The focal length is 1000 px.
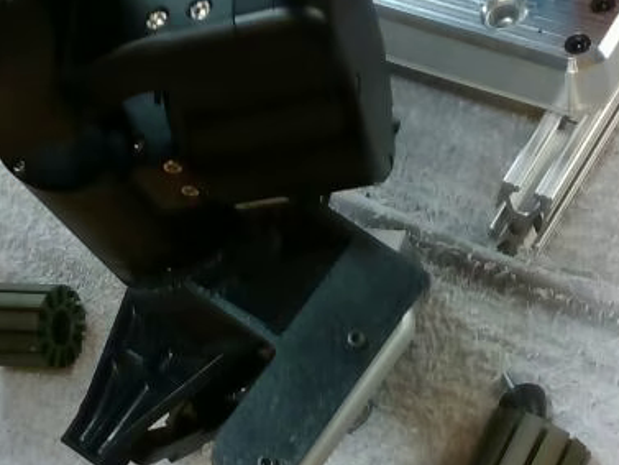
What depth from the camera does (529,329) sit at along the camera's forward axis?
1.383 feet

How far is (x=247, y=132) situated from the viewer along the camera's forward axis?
10.16 inches

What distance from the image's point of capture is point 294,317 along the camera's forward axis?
29.6 cm

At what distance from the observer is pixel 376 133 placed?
268mm

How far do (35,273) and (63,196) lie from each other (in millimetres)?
255

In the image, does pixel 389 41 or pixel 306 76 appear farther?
pixel 389 41

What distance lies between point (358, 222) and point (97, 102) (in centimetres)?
23.6

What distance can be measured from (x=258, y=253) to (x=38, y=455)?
215 mm

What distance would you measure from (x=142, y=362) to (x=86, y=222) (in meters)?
0.069

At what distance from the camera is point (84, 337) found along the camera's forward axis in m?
0.489

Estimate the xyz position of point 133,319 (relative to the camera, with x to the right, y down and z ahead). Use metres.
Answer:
(-0.061, 0.030, 0.345)

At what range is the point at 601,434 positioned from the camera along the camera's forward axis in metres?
0.390

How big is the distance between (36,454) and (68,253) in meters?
0.108

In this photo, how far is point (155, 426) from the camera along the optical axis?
344 mm

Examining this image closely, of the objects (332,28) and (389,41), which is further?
(389,41)

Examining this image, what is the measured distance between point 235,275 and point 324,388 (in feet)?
0.148

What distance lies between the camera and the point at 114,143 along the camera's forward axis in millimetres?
273

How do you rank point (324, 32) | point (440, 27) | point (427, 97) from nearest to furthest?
point (324, 32) → point (440, 27) → point (427, 97)

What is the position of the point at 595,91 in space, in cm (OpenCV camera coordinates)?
(12.0, -5.9, 42.6)

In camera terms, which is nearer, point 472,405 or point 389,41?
point 472,405

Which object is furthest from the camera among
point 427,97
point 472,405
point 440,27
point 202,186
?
point 427,97

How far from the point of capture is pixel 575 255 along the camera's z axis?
43.3cm

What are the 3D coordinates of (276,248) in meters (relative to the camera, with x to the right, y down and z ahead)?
(-0.010, 0.005, 0.306)
